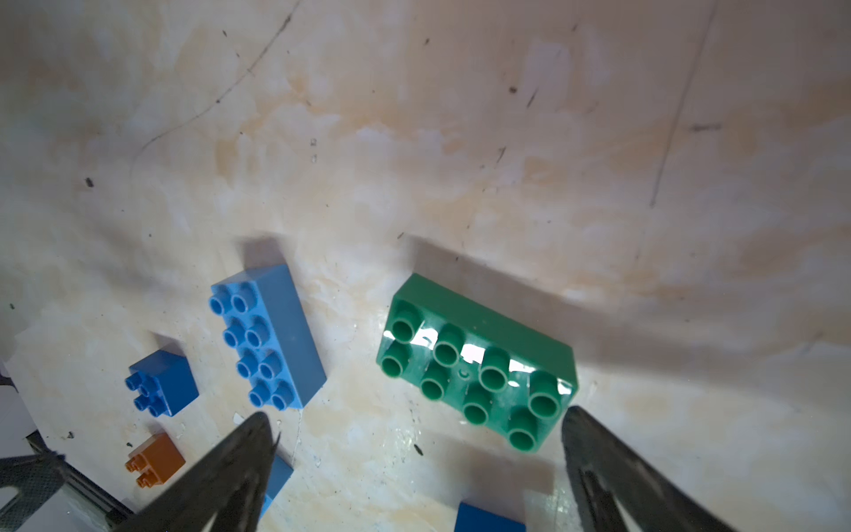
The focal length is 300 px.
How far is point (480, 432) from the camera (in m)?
0.13
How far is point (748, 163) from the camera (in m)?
0.08
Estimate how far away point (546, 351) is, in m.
0.10
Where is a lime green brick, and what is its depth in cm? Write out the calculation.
Location: (483, 364)
Opposite edges: (389, 311), (564, 409)
Size in pixels = sqrt((564 - 389)^2 + (409 - 311)^2) = 201 px
Actual size ≈ 6.1 cm
Distance from the camera = focal length * actual size / size in pixels = 300 * 6.1 / 201 = 9.1 cm
